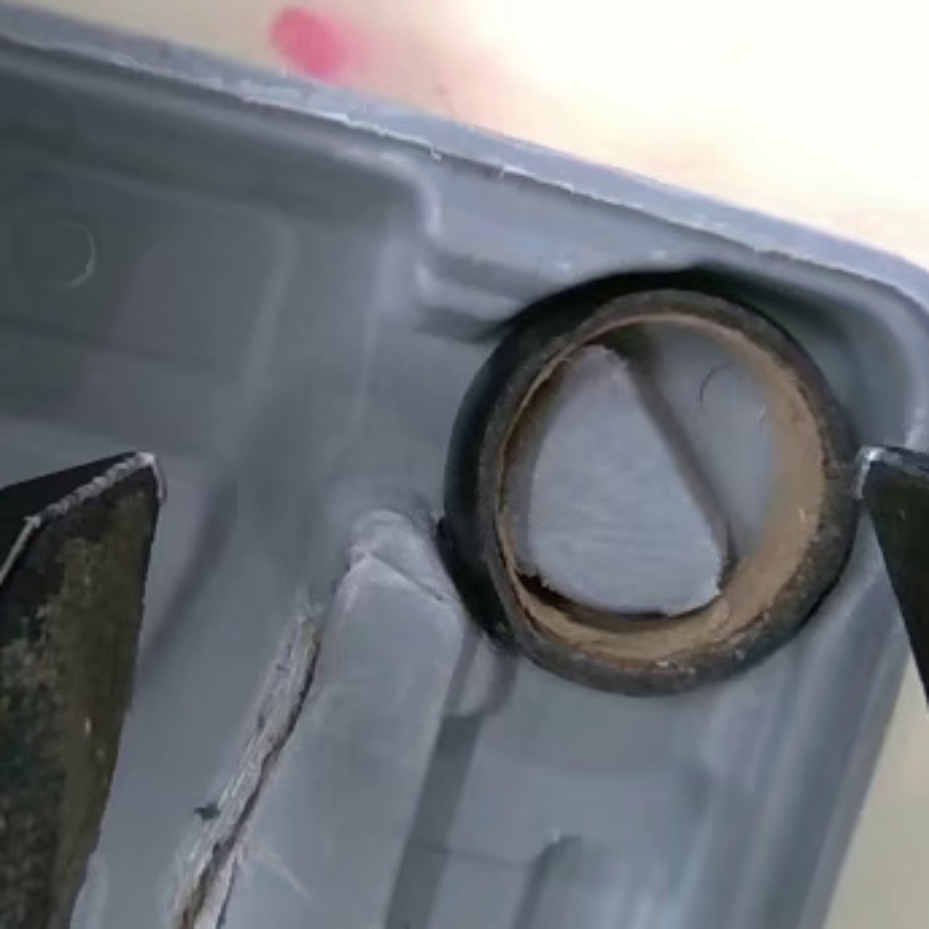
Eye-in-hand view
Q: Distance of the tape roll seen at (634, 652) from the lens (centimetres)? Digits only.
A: 10.8
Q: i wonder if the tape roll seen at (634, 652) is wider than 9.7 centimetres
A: Nope.
